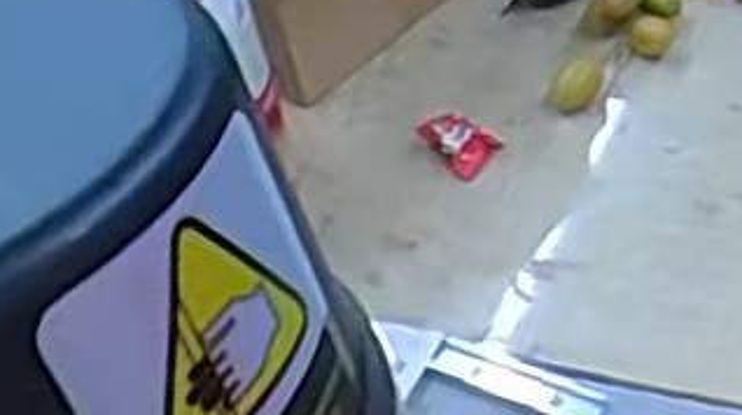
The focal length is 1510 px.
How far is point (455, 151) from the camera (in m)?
0.74
